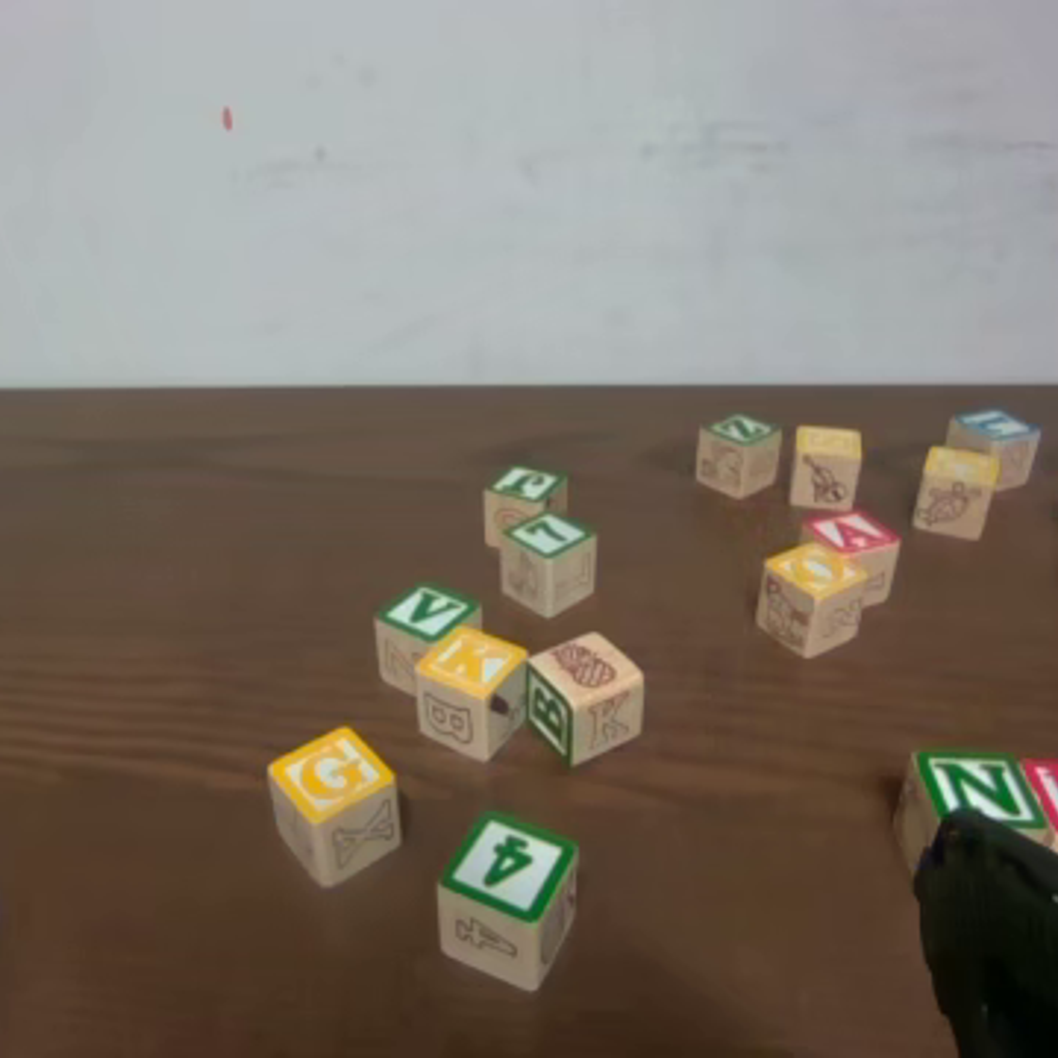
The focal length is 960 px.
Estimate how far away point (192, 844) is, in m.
0.309
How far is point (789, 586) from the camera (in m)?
0.369
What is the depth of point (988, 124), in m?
0.515
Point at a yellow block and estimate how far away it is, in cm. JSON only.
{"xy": [330, 774], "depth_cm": 29.2}
